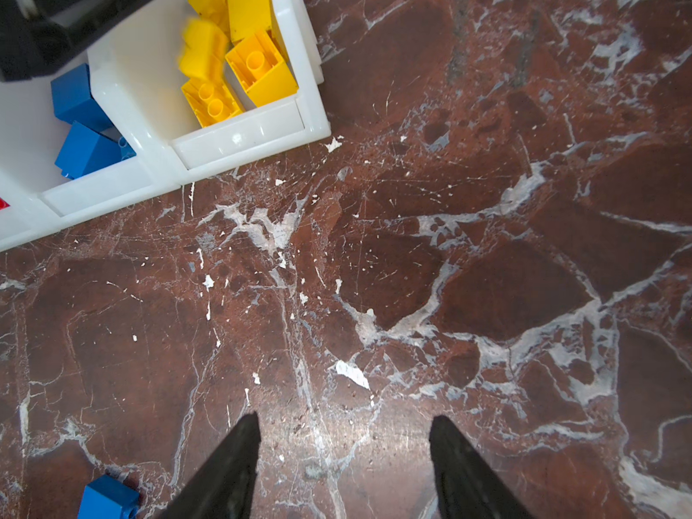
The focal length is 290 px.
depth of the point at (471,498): 6.4 cm
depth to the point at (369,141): 21.7 cm
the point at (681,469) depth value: 16.3 cm
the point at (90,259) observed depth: 26.4 cm
